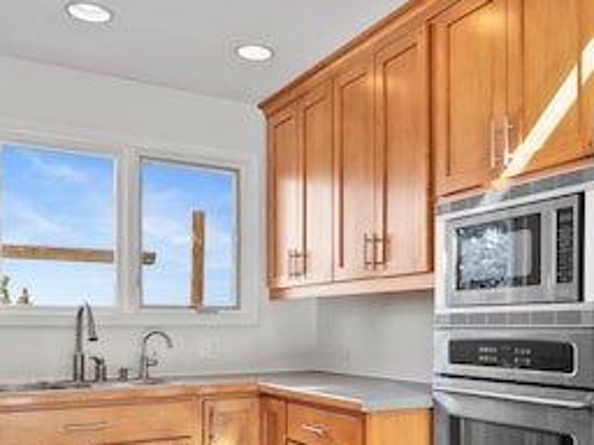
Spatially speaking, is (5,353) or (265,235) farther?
(265,235)

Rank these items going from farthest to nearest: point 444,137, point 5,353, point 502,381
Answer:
point 5,353, point 444,137, point 502,381

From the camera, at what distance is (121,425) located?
3.02 metres

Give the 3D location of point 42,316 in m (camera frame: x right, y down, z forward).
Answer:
(-1.19, 0.46, 3.55)

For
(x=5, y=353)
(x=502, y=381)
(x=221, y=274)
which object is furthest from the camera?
(x=221, y=274)

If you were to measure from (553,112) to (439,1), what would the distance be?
78cm

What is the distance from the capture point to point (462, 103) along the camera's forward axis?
2.55 meters

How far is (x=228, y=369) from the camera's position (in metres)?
3.92

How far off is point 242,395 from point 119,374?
0.71 meters

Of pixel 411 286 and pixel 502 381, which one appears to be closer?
pixel 502 381

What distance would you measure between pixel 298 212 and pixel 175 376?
1.07 metres

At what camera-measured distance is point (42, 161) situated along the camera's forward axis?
3.74 m

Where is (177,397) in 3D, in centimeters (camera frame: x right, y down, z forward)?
(-51, 77, 313)

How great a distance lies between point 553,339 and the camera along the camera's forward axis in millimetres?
1979

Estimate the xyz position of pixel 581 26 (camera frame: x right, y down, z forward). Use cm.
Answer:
(82, -56, 207)

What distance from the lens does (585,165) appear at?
1.99m

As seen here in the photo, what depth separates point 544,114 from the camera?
7.12ft

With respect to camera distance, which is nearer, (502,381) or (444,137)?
(502,381)

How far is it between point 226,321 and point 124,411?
1013mm

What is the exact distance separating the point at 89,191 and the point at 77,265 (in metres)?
0.38

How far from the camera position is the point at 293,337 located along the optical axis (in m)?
4.12

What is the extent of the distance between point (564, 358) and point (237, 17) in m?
1.92

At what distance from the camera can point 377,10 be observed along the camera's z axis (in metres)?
2.95
